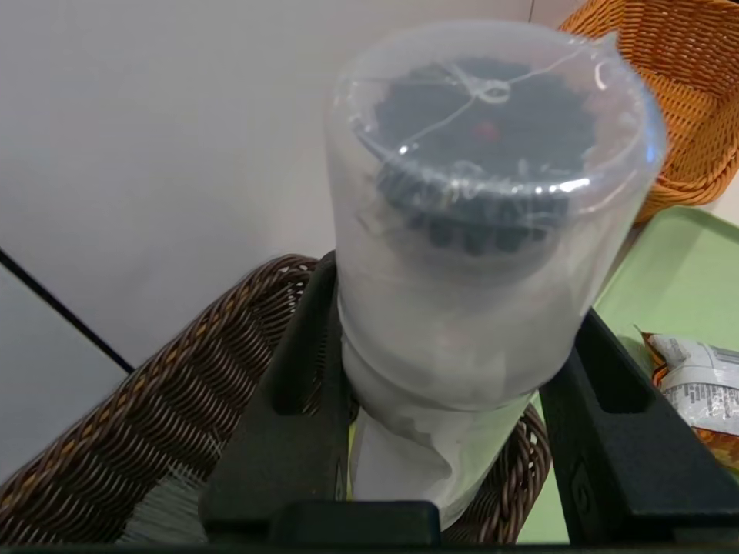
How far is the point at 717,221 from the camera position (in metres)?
0.418

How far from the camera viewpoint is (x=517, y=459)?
23.4cm

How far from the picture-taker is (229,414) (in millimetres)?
324

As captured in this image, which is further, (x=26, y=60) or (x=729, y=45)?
(x=729, y=45)

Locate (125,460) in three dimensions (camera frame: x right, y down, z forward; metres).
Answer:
(-0.131, 0.099, 0.273)

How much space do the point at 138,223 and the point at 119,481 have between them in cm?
14.9

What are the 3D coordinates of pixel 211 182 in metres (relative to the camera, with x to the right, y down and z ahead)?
(-0.076, -0.046, 0.245)

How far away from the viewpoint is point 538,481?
0.750 feet

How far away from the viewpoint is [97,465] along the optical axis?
262mm

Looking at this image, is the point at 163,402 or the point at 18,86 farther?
the point at 163,402

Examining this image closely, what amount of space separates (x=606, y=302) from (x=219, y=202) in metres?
0.307

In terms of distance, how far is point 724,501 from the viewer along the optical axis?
70 millimetres

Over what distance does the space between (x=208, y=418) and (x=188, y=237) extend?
12.3 cm

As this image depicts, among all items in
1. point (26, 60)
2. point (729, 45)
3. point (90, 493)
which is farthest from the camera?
point (729, 45)

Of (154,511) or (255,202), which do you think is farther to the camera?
(255,202)

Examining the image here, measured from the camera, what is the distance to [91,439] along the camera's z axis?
0.253m

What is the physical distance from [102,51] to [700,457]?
0.212 meters

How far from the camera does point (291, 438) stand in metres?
0.085

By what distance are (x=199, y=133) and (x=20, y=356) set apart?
122 mm

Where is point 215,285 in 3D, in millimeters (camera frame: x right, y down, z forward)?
(-87, 5, 285)

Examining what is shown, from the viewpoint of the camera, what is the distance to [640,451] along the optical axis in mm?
78

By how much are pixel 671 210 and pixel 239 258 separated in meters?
0.380

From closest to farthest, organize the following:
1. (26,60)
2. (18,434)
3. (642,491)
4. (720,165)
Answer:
(642,491) → (26,60) → (18,434) → (720,165)
